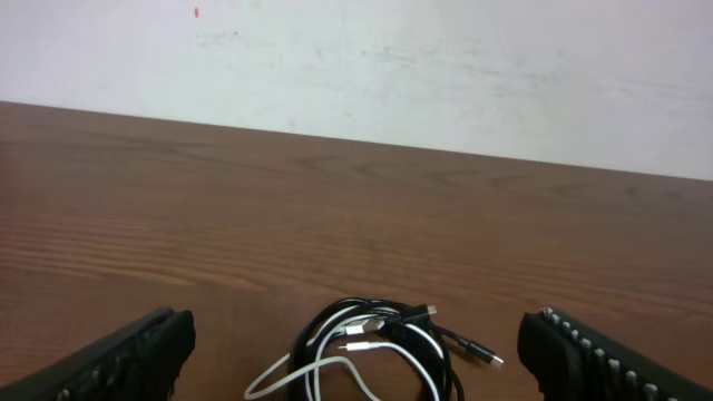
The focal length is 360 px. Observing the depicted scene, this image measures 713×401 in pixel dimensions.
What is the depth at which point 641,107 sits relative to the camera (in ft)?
1.957

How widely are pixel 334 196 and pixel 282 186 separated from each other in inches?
2.64

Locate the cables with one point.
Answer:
(383,326)

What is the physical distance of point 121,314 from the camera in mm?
271

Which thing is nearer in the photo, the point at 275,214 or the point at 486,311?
the point at 486,311

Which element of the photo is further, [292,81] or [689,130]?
[689,130]

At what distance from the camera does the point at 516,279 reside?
370mm

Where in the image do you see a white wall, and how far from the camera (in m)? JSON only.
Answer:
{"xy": [447, 67], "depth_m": 0.542}

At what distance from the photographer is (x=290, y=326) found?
0.930ft

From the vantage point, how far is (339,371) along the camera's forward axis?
25.6 cm

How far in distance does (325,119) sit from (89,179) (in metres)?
0.321

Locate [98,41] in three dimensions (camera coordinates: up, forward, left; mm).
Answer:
(222, 498, 362)

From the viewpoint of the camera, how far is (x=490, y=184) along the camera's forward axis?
541 millimetres

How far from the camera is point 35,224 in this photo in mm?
336

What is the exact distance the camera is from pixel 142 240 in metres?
0.339

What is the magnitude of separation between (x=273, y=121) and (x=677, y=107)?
0.672 m

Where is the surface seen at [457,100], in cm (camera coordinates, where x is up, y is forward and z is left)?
(15.9, 57.1, -15.6)

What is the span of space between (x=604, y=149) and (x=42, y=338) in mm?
780

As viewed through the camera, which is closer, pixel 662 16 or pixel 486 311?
pixel 486 311
